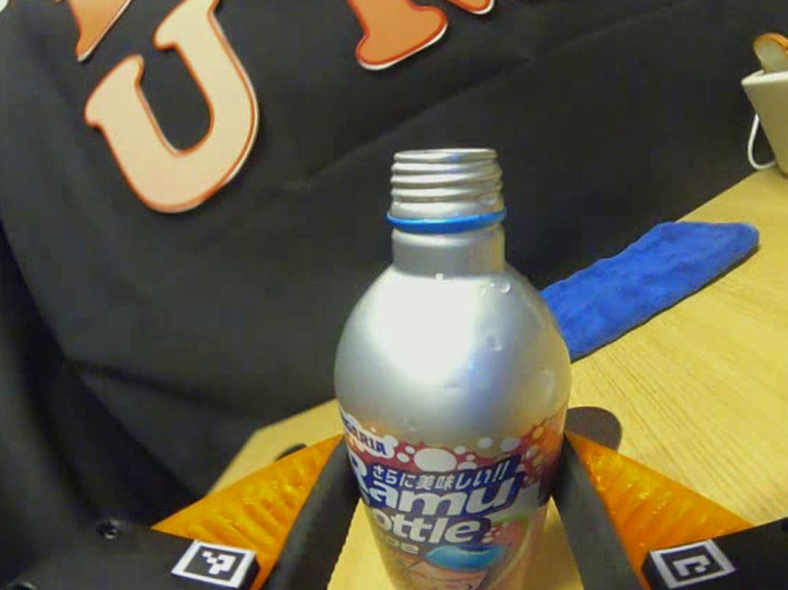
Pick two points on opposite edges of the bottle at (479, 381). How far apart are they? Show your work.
Physical size ≈ 5.4 cm
Edge pixels: (335, 381), (568, 381)
Size in the image = 568 − 335 = 233 px
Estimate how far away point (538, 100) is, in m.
0.501
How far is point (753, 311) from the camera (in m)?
0.293
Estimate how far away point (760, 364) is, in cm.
23.6
